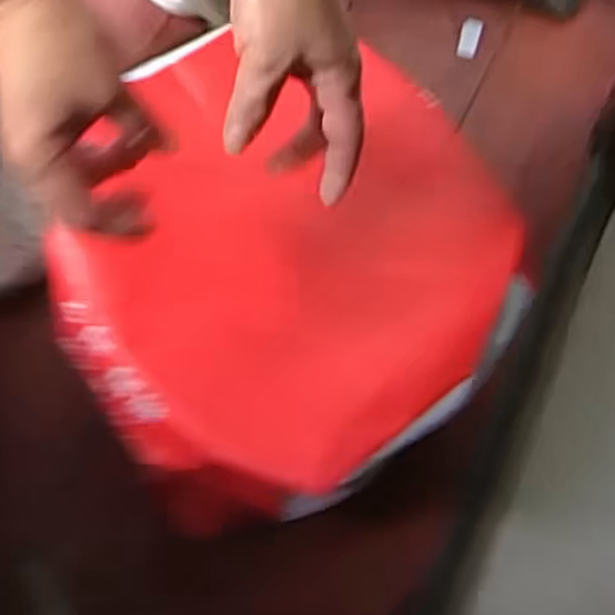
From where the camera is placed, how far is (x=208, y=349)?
1.619 ft

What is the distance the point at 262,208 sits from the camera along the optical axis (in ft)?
1.79

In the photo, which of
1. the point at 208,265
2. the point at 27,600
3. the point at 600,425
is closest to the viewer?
the point at 208,265

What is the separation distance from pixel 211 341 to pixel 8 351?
0.24 m

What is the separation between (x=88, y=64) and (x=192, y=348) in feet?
0.72

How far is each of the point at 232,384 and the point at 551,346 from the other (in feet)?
1.16

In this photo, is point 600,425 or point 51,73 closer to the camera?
point 51,73

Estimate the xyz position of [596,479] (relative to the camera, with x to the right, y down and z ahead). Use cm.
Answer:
(23.2, 13.5, 71.6)

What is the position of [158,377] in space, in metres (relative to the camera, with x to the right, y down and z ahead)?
(-0.087, 0.040, 0.484)

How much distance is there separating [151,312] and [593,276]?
1.437 feet

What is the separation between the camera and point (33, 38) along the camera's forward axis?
297 millimetres

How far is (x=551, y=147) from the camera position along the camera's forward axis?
77.1 centimetres

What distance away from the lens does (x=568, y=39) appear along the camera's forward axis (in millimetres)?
787

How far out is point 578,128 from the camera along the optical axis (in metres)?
0.77

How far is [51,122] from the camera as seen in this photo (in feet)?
1.01

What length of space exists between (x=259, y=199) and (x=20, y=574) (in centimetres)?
31.7

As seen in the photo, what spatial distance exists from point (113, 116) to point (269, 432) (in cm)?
21.8

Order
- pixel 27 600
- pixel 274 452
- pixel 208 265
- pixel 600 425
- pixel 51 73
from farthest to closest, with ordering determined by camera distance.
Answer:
pixel 600 425
pixel 27 600
pixel 208 265
pixel 274 452
pixel 51 73

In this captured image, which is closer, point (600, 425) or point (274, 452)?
point (274, 452)

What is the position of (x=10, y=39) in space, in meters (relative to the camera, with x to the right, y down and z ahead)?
(-0.113, -0.101, 0.296)

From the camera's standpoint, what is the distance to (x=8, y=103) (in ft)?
1.02

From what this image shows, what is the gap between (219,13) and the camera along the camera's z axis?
71.3cm

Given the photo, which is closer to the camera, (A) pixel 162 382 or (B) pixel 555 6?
(A) pixel 162 382
